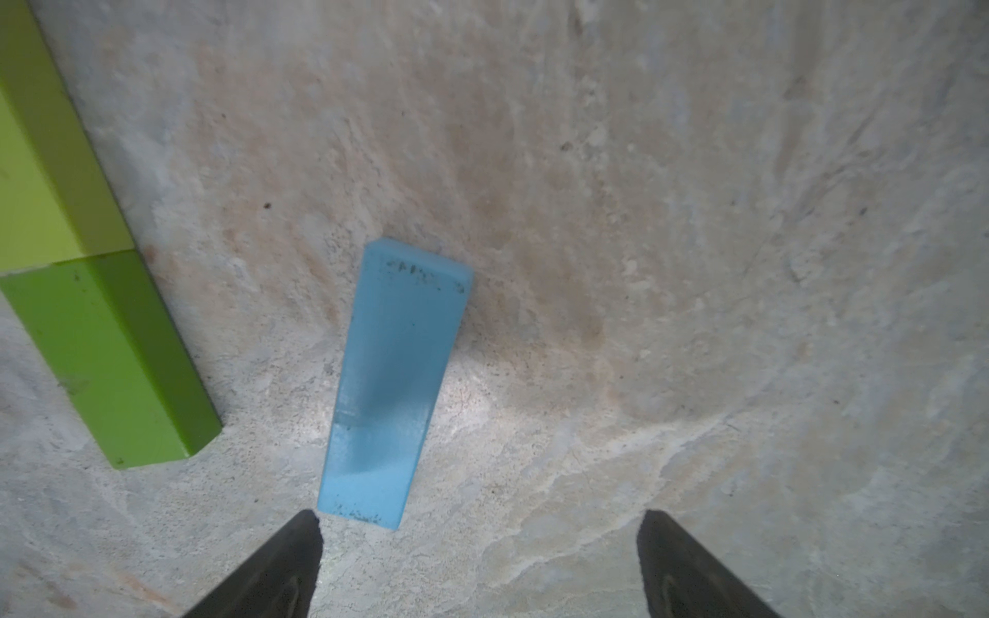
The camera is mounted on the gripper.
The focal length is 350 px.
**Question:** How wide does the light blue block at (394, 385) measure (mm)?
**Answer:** I'd estimate 28 millimetres.

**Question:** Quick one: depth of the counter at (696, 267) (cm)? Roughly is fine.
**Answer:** Maybe 10 centimetres.

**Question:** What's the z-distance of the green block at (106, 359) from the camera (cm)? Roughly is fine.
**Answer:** About 10 centimetres from the camera.

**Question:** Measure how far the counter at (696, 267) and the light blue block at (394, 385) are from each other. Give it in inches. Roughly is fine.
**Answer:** roughly 4 inches

